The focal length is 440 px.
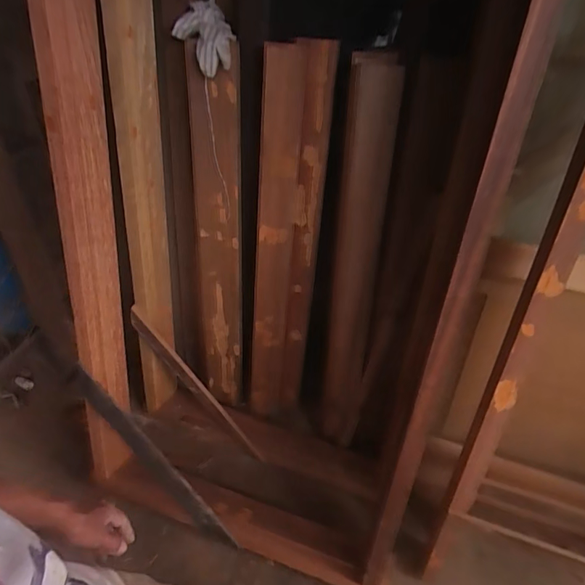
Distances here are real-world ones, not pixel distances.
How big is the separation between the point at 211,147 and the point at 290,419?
3.156 ft

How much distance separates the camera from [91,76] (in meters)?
0.92

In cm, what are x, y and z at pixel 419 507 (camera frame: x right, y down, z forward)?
(38.7, 65.3, 133.3)

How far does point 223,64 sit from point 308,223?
1.549 feet

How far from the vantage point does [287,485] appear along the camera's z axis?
1438 millimetres

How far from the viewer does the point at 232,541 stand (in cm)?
127.3

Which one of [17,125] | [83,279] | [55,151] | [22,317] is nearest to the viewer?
[55,151]

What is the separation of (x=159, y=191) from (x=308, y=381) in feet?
2.69

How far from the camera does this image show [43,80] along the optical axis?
0.89 meters

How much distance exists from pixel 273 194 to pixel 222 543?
39.92 inches

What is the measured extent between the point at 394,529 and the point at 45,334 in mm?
1407

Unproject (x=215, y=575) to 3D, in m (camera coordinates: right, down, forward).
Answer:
(-0.216, 0.800, 1.240)

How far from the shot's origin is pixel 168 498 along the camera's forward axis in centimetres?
128.2

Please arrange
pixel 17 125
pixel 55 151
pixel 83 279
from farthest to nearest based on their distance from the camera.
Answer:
pixel 17 125 → pixel 83 279 → pixel 55 151

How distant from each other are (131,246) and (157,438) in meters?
0.74

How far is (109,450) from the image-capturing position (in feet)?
4.17

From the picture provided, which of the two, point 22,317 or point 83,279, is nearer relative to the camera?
point 83,279

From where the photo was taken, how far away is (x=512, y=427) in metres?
1.38

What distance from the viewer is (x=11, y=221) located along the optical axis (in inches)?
58.95

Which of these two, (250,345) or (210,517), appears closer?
(210,517)

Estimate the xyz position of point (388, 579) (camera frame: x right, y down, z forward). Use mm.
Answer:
(253, 754, 1153)

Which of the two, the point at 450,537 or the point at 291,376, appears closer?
the point at 450,537

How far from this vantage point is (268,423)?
1.59m
